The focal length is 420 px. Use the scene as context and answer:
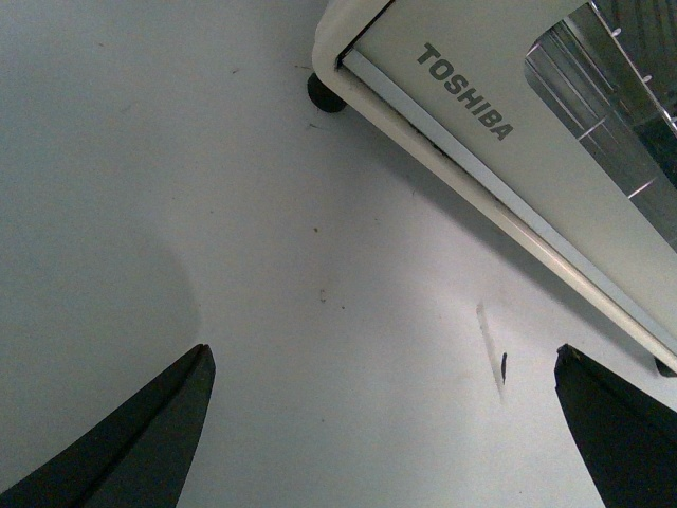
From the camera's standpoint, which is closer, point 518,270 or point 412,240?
point 412,240

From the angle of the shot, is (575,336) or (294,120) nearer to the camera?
(294,120)

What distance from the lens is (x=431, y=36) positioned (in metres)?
0.115

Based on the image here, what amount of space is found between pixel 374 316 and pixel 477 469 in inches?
2.98

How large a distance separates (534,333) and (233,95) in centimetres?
18.2

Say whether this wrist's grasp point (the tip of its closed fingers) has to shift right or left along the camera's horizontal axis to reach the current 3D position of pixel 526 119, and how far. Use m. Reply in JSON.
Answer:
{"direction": "right", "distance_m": 0.049}

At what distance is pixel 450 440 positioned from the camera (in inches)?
6.37

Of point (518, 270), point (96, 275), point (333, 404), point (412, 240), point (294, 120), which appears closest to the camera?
point (96, 275)

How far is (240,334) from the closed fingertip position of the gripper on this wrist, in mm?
42

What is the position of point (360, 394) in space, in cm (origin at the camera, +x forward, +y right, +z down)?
(14.2, 0.7, 4.5)

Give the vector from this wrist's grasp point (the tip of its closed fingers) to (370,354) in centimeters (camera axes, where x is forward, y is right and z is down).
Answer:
(4.8, 0.3, 1.2)

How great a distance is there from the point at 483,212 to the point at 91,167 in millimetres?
132

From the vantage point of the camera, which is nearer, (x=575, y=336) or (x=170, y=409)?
(x=170, y=409)

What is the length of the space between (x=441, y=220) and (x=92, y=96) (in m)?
0.144

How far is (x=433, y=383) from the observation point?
0.164 meters

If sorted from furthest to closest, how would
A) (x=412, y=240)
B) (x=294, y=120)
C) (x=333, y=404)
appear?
(x=412, y=240) > (x=294, y=120) > (x=333, y=404)

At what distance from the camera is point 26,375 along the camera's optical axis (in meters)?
0.091

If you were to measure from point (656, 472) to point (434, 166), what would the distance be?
106 mm

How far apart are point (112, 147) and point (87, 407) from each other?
2.68 inches

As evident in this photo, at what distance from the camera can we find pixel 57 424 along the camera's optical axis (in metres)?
0.092

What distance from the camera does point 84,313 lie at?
0.100 metres

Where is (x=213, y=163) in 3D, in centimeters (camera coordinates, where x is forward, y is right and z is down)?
(13.3, -4.0, -3.1)

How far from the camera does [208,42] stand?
14.7cm

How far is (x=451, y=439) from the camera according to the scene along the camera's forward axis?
6.38 inches

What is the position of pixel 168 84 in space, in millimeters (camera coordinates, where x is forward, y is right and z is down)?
(132, -54, -56)

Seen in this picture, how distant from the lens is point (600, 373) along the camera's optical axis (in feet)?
0.285

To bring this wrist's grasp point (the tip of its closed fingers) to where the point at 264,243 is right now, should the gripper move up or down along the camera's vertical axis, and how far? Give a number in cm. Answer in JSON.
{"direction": "up", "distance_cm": 2.7}
